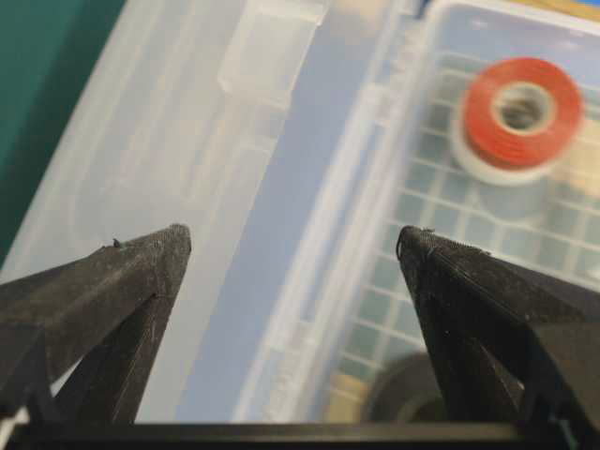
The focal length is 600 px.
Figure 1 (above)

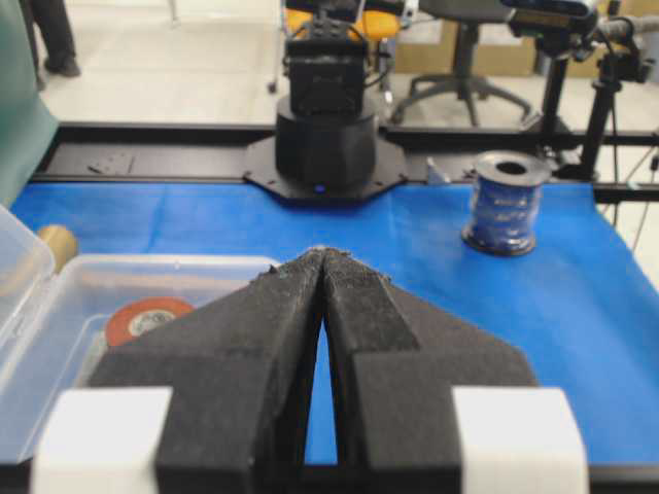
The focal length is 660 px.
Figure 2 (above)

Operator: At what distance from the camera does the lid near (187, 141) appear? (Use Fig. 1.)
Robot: About 14.3in
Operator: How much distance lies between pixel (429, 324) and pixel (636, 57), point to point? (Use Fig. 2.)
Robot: About 28.3in
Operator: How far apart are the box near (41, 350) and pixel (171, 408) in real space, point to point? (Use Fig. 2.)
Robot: About 17.7in
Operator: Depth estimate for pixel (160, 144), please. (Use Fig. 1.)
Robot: About 14.1in
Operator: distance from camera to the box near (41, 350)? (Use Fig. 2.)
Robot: About 19.1in
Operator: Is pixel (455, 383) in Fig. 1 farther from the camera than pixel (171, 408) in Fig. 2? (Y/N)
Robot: Y
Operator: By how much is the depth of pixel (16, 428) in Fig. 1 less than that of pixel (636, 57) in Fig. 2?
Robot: 24.4in
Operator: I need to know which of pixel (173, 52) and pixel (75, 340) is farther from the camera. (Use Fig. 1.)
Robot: Pixel (173, 52)
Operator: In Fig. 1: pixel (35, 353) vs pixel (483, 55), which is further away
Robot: Pixel (483, 55)
